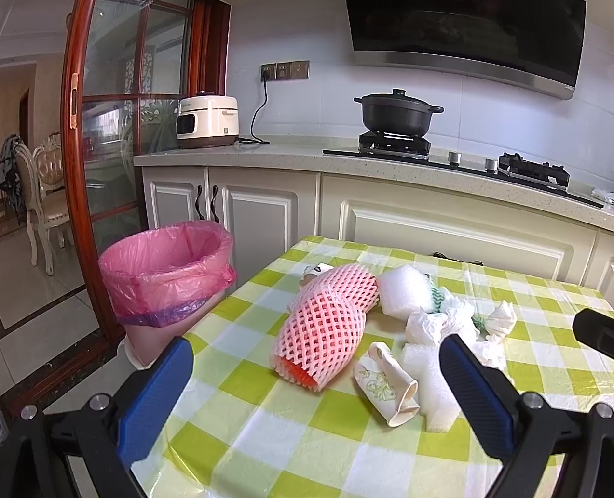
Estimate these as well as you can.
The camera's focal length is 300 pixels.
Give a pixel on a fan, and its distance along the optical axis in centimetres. I can't spot any fan.
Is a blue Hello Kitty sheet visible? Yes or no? No.
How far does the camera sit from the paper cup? 27cm.
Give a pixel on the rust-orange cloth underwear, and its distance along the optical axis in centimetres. I don't see any rust-orange cloth underwear in this image.
